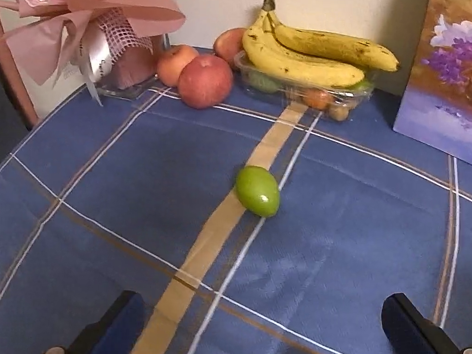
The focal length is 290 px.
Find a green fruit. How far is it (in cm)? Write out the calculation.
Position in the image: (257, 189)
Edges: (257, 166), (257, 214)
Span in the image = 214 − 166 = 48 px
Physical span ≈ 4.6 cm
Distance = focal length × physical span ÷ span in the image = 290 × 4.6 ÷ 48 = 27.8 cm
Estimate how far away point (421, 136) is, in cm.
33.5
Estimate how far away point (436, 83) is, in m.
0.281
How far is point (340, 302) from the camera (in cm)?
22.9
